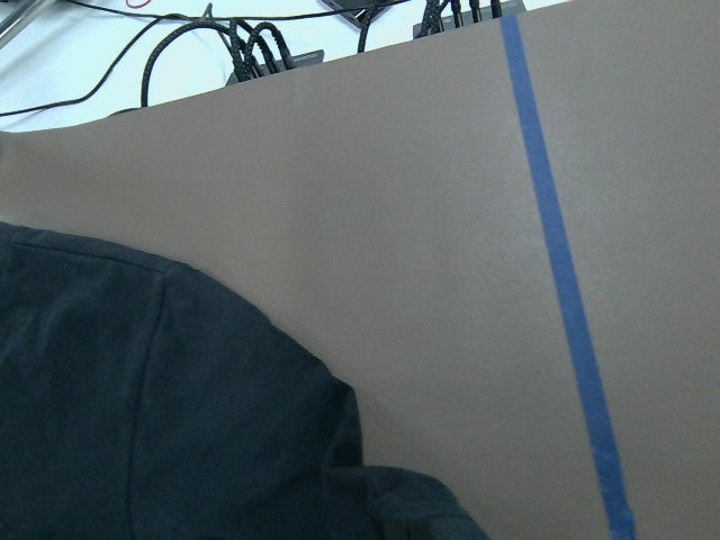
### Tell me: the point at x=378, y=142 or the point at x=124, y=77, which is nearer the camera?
The point at x=378, y=142

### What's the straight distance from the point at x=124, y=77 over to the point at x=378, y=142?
391 millimeters

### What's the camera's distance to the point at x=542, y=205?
267 millimeters

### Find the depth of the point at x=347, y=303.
274 millimeters

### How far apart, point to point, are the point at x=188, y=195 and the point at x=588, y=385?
254 millimeters

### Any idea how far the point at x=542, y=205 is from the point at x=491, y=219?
27 millimeters

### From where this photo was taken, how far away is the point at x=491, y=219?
271 millimeters

